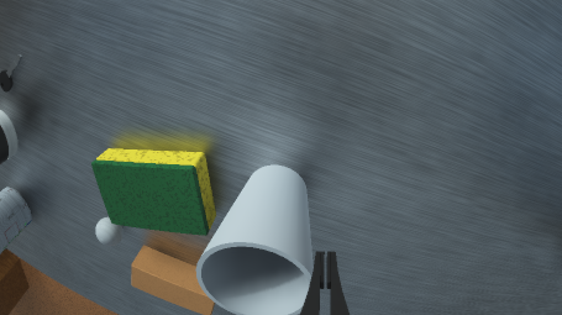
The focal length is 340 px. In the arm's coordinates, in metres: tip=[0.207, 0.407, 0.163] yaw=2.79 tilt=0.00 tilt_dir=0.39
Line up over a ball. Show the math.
Ball: at (109, 232)
Where the gripper would land: (327, 145)
Offset right in the picture ≈ -0.199 m
Offset up in the picture ≈ -0.085 m
Picture right, in the arm's axes = (cos(yaw), sin(yaw)) = (cos(2.79), sin(2.79)) = (-0.939, 0.344)
Picture up, in the arm's axes = (-sin(yaw), cos(yaw)) = (-0.344, -0.939)
Move = offset right × picture right + offset up × picture up = -0.199 × (-0.939, 0.344) + (-0.085) × (-0.344, -0.939) = (0.216, 0.011) m
Target = tip + move = (0.207, 0.407) + (0.216, 0.011) = (0.423, 0.418) m
Distance to move = √(0.216² + 0.011²) = 0.216 m
Already lined up (within 0.02 m)? 0.216 ≥ 0.02, so no
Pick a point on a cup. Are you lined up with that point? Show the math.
Cup: at (258, 271)
Where the gripper would land: (327, 145)
Offset right in the picture ≈ -0.046 m
Offset up in the picture ≈ -0.067 m
Picture right, in the arm's axes = (cos(yaw), sin(yaw)) = (cos(2.79), sin(2.79)) = (-0.939, 0.344)
Picture up, in the arm's axes = (-sin(yaw), cos(yaw)) = (-0.344, -0.939)
Move = offset right × picture right + offset up × picture up = -0.046 × (-0.939, 0.344) + (-0.067) × (-0.344, -0.939) = (0.066, 0.047) m
Target = tip + move = (0.207, 0.407) + (0.066, 0.047) = (0.273, 0.454) m
Distance to move = √(0.066² + 0.047²) = 0.081 m
Lined up (within 0.02 m)? 0.081 ≥ 0.02, so no
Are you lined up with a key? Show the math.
Key: at (8, 74)
Where the gripper would land: (327, 145)
Offset right in the picture ≈ -0.306 m
Offset up in the picture ≈ 0.064 m
Picture right, in the arm's axes = (cos(yaw), sin(yaw)) = (cos(2.79), sin(2.79)) = (-0.939, 0.344)
Picture up, in the arm's axes = (-sin(yaw), cos(yaw)) = (-0.344, -0.939)
Move = offset right × picture right + offset up × picture up = -0.306 × (-0.939, 0.344) + 0.064 × (-0.344, -0.939) = (0.265, -0.165) m
Target = tip + move = (0.207, 0.407) + (0.265, -0.165) = (0.472, 0.242) m
Distance to move = √(0.265² + (-0.165)²) = 0.312 m
Lined up (within 0.02 m)? 0.312 ≥ 0.02, so no
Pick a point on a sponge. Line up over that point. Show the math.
Sponge: at (156, 189)
Where the gripper would land: (327, 145)
Offset right in the picture ≈ -0.129 m
Offset up in the picture ≈ -0.027 m
Picture right, in the arm's axes = (cos(yaw), sin(yaw)) = (cos(2.79), sin(2.79)) = (-0.939, 0.344)
Picture up, in the arm's axes = (-sin(yaw), cos(yaw)) = (-0.344, -0.939)
Move = offset right × picture right + offset up × picture up = -0.129 × (-0.939, 0.344) + (-0.027) × (-0.344, -0.939) = (0.130, -0.019) m
Target = tip + move = (0.207, 0.407) + (0.130, -0.019) = (0.337, 0.388) m
Distance to move = √(0.130² + (-0.019)²) = 0.131 m
Already lined up (within 0.02 m)? 0.131 ≥ 0.02, so no
